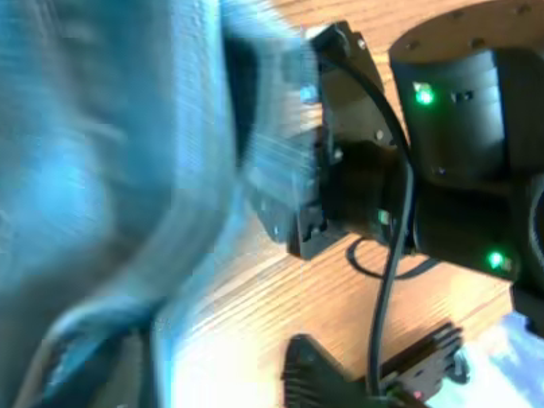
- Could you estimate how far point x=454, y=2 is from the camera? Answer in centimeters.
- From where the picture was taken, point x=454, y=2 is about 45.8cm away.
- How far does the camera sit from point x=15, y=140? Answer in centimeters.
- Seen from the camera, point x=15, y=140 lies at a depth of 25.1cm.
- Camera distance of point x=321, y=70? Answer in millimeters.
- The camera sees point x=321, y=70 at a depth of 247mm.
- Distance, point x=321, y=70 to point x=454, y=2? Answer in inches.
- Taking depth into account, point x=321, y=70 and point x=454, y=2 are 11.5in apart.
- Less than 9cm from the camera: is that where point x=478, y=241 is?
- No.
